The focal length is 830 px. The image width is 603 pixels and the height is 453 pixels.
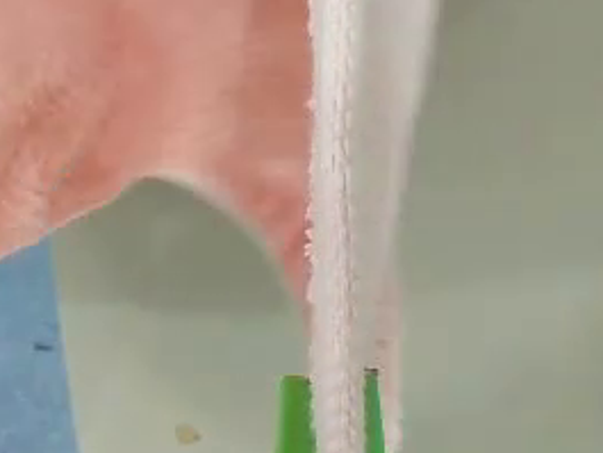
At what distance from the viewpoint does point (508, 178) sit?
0.488m

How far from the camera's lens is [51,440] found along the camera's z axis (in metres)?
1.814

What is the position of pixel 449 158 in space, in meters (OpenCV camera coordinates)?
(0.090, -0.041, 0.495)

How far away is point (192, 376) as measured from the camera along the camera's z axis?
591 mm

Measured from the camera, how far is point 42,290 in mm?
1709

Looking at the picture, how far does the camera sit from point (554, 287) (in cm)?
49.5

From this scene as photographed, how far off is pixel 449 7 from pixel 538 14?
0.053 meters

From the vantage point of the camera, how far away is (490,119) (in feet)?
1.582

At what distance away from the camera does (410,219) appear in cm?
51.2

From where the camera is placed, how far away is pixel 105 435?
63.0 centimetres

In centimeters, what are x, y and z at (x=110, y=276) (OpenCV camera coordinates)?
(-13.9, 3.7, 59.1)

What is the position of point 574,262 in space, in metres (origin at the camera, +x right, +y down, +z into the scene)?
(0.167, 0.023, 0.488)

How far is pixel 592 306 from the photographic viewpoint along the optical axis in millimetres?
490
